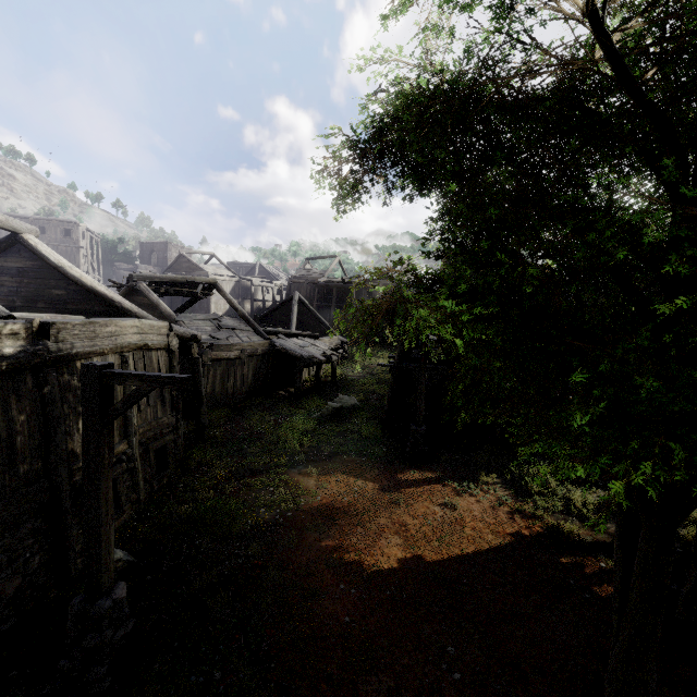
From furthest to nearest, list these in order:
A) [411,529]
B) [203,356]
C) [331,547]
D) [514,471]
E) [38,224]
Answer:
[38,224]
[203,356]
[514,471]
[411,529]
[331,547]

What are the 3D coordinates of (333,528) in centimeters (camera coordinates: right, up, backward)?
(-39, -472, -913)

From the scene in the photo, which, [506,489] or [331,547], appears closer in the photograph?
[331,547]

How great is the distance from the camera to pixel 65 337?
6980 millimetres

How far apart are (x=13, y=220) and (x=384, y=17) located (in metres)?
12.5

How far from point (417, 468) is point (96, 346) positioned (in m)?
10.4

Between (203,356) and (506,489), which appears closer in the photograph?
(506,489)

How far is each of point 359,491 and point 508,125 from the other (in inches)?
392

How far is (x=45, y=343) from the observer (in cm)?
650

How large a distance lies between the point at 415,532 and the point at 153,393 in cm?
830

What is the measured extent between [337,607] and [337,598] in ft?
0.65

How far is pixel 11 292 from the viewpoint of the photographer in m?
10.7

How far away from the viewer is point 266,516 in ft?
30.2

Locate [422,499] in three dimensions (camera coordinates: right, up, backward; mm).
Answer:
(2258, -4632, -10703)

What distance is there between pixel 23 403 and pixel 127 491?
3.93 m

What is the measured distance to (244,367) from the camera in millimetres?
18828

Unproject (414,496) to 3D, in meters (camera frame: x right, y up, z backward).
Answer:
(2.06, -4.62, -10.91)

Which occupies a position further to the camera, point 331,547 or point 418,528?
point 418,528

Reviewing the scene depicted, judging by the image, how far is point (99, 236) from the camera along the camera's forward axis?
153ft

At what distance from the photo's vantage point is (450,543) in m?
8.84

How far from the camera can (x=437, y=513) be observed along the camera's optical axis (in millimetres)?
10016

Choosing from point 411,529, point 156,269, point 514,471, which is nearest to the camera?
point 411,529

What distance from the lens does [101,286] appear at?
35.2ft
